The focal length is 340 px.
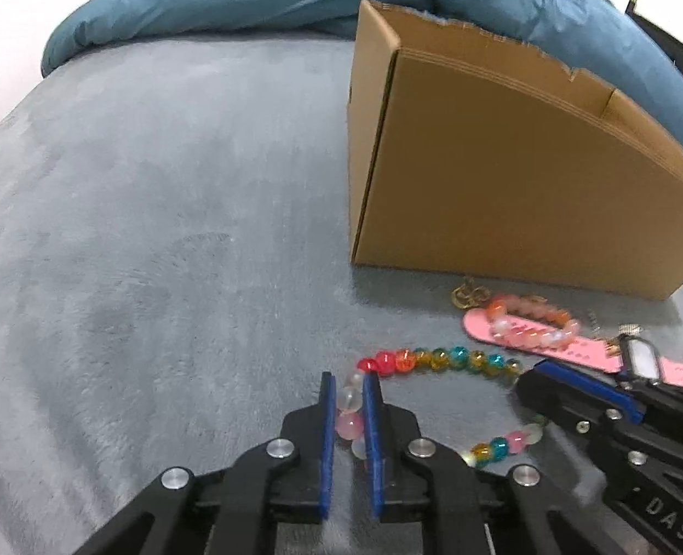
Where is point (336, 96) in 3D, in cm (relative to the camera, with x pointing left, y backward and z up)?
(0.5, -31.6, 18.9)

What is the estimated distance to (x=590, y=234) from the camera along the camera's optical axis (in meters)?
0.144

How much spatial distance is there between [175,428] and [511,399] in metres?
0.147

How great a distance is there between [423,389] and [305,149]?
0.188 m

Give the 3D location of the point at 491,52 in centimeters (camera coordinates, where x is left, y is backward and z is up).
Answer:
(-13.9, -24.3, 21.5)

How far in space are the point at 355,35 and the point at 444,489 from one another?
0.672m

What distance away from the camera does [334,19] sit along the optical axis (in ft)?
1.608

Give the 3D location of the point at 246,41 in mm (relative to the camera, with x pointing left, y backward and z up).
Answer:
(163, -463, 413)

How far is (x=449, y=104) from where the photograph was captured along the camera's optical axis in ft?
0.336

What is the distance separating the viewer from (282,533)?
0.094 metres

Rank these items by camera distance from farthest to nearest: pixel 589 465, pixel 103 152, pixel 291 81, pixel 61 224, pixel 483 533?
pixel 291 81, pixel 103 152, pixel 61 224, pixel 589 465, pixel 483 533

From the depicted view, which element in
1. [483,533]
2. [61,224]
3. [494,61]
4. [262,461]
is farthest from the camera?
[494,61]

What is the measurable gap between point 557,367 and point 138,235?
0.747 feet

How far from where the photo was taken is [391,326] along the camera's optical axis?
0.506ft

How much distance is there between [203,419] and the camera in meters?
0.115

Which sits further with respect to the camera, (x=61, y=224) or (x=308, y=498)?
(x=61, y=224)

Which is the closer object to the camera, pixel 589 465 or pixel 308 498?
pixel 308 498

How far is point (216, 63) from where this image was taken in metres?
0.370

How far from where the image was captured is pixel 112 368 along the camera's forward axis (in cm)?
11.9

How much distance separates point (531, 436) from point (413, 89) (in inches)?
5.93

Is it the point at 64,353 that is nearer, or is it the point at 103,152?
the point at 64,353

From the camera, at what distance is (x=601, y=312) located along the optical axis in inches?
6.98

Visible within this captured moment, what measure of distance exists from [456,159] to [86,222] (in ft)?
0.698
